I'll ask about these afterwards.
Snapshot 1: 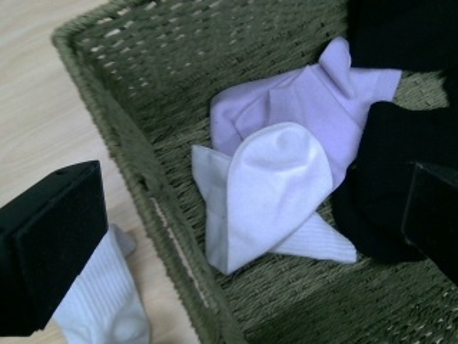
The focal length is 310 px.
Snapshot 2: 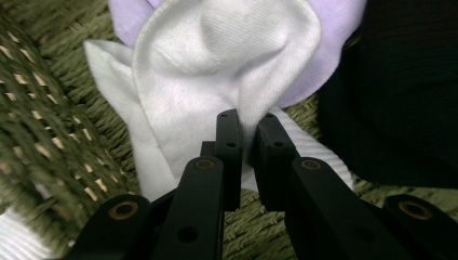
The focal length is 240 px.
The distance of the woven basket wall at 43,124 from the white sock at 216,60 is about 0.08 meters.
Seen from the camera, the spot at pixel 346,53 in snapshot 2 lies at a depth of 0.11 meters.
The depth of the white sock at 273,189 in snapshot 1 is 0.23 meters.
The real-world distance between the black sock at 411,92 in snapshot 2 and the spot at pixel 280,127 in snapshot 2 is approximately 0.06 meters.
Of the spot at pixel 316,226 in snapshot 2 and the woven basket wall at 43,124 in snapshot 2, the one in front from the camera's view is the spot at pixel 316,226 in snapshot 2.
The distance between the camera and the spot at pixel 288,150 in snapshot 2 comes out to 0.08 meters.
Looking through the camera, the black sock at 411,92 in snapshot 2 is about 0.11 meters away.
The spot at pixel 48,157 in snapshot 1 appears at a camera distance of 0.27 meters.
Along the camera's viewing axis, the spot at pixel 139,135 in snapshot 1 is 0.22 meters out.
